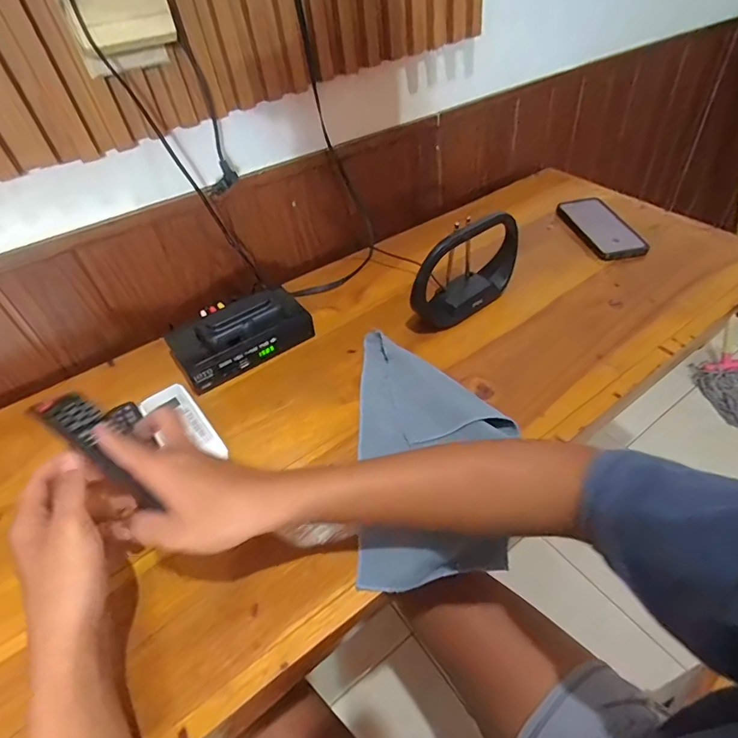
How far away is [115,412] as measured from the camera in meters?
0.496

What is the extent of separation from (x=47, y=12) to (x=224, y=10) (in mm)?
183

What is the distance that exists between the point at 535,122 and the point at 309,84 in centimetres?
66.0

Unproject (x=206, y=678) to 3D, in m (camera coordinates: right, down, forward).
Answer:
(-0.126, 0.240, 0.345)

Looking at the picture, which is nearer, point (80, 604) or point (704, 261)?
point (80, 604)

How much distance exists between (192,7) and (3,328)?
44.0cm

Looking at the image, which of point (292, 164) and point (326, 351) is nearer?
point (326, 351)

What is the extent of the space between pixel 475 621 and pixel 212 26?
30.53 inches

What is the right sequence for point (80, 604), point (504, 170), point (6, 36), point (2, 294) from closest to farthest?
1. point (80, 604)
2. point (6, 36)
3. point (2, 294)
4. point (504, 170)

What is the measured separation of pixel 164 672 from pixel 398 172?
77.7 cm

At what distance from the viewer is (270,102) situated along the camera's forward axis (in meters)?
0.599

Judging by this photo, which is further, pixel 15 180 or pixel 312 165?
pixel 312 165

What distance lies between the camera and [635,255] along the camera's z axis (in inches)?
26.08

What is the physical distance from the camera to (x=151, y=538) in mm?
328

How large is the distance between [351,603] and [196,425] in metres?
0.247

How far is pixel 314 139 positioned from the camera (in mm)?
653

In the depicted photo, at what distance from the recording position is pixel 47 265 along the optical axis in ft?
1.802

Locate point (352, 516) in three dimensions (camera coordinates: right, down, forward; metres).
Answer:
(-0.012, 0.110, 0.332)

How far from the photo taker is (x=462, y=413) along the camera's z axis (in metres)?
0.471

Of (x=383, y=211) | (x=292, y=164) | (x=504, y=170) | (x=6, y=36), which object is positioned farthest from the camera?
(x=504, y=170)

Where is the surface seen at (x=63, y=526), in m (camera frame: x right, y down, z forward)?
(-0.213, 0.110, 0.310)

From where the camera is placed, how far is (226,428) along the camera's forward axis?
0.491 m

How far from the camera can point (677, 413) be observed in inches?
52.22
